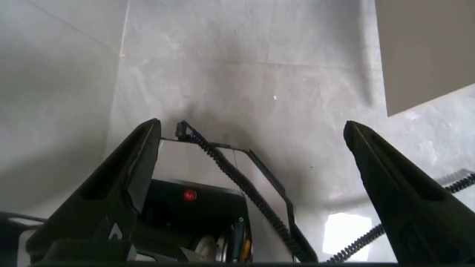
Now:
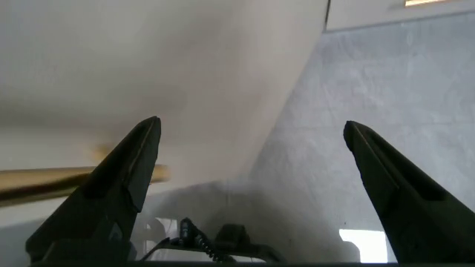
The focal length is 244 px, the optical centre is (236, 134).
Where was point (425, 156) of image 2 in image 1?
[444, 102]
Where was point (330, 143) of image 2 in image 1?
[358, 84]
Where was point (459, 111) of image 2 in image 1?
out of view
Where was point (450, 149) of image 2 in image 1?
[468, 97]
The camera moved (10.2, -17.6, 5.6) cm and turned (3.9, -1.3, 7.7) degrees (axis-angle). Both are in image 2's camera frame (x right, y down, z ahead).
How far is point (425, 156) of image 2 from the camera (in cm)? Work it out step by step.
Same point in image 1: (444, 102)
Lens distortion: small
Without the rotation = (444, 102) rotated by (-3.9, 1.3, -7.7) degrees = (446, 90)
Disparity in y = 90 - 156 = -66 px
Pixels from centre = 90 - 134 = -44 px
Depth = (focal length * move down - pixels from centre * move ahead) / disparity = (244 * (-17.6) - (-44) * 5.6) / (-66) = (-4294.4 - (-246.4)) / (-66) = -4048 / (-66) = 61.3 cm
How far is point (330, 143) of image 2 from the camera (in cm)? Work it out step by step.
Same point in image 1: (358, 84)
Lens distortion: small
Without the rotation = (358, 84) rotated by (-3.9, 1.3, -7.7) degrees = (357, 84)
Disparity in y = 84 - 143 = -59 px
Pixels from centre = 84 - 134 = -50 px
Depth = (focal length * move down - pixels from centre * move ahead) / disparity = (244 * (-17.6) - (-50) * 5.6) / (-59) = (-4294.4 - (-280)) / (-59) = -4014.4 / (-59) = 68.0 cm
